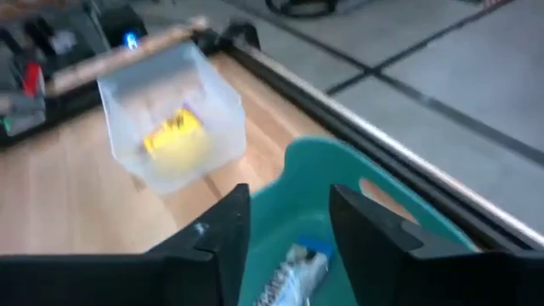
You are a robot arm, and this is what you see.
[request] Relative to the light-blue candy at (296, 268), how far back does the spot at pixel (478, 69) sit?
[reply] about 142.9 centimetres
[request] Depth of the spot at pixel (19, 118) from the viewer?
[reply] about 39.3 centimetres
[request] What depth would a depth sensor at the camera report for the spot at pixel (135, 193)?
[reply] about 29.6 centimetres
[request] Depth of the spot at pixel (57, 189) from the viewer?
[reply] about 32.0 centimetres
